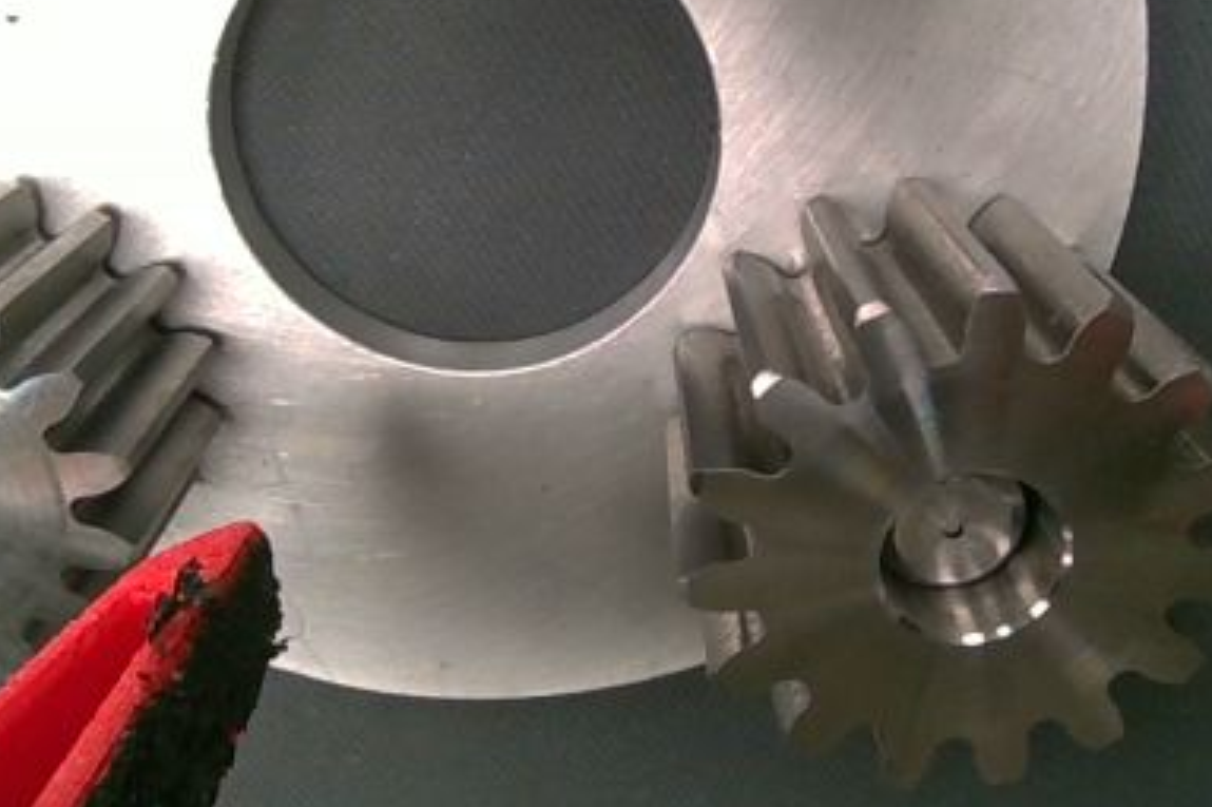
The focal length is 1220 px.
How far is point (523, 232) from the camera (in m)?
0.132
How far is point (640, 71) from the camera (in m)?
0.127
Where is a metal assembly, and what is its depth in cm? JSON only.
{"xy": [954, 450], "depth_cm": 9.9}
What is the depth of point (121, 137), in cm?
12.0
